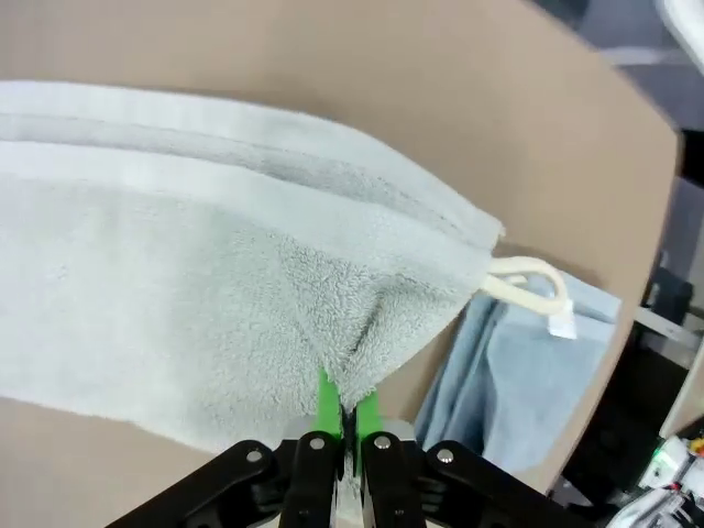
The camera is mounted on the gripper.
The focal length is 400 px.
What is the direct line distance between the terry cloth @ 221,276 and point 48,485 in centimetres?
Answer:
About 23.7 centimetres
From this vantage point, how far off is point 174,145 in centimetres?
Answer:
About 16.9 centimetres
From the camera's viewpoint, is point 191,162 closer in than point 430,141? Write 1 for yes and 0 for no.
Answer:
1
